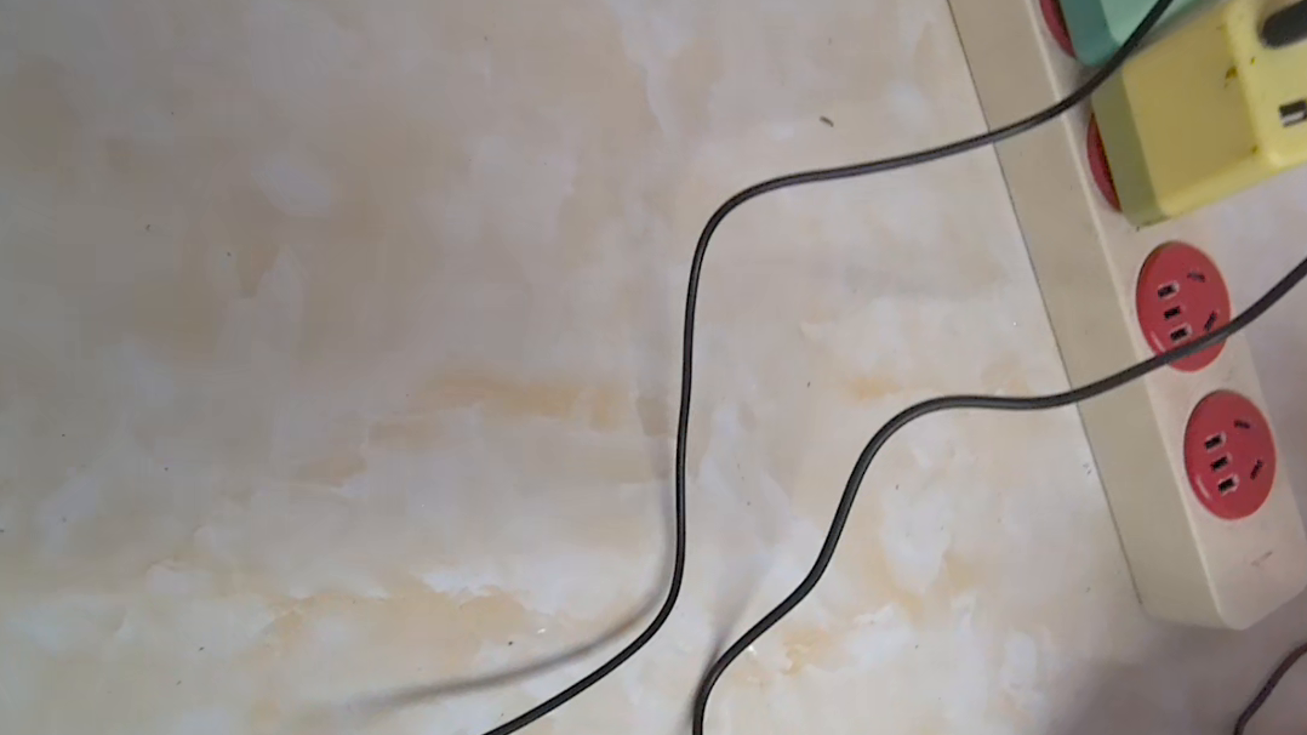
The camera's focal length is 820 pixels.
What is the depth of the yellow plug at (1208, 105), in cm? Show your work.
Physical span ≈ 4.0 cm
Endpoints: (1176, 30), (1243, 187)
Apparent span = √((1243 - 1176)² + (187 - 30)²) = 171 px
Depth = focal length · physical span / apparent span = 820 · 4.0 / 171 = 19.2 cm
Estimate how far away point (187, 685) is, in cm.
17.4
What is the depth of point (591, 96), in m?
0.216
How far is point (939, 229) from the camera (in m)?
0.253
